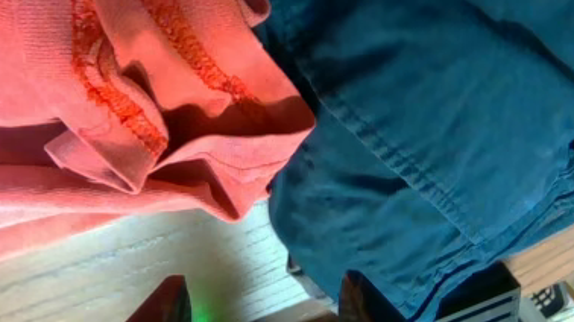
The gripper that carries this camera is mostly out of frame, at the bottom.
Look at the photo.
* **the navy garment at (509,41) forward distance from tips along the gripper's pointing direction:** 0.075 m
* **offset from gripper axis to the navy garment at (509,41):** right 0.075 m, up 0.034 m
